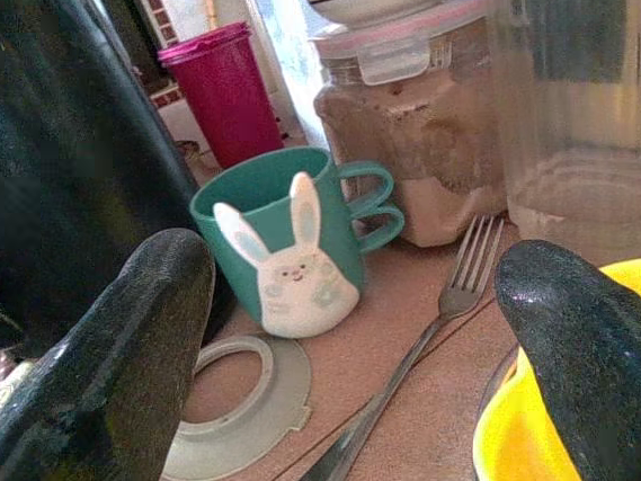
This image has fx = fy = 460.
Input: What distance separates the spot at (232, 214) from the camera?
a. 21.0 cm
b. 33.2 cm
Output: a
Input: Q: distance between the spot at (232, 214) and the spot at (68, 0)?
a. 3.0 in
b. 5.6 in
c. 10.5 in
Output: b
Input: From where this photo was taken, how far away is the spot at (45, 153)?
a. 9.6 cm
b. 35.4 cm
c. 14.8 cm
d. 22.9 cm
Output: d
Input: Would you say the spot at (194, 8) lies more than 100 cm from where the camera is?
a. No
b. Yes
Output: a
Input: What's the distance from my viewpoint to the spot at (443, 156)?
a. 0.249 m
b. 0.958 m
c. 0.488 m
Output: a
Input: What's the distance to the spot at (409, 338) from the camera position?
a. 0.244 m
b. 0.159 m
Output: a
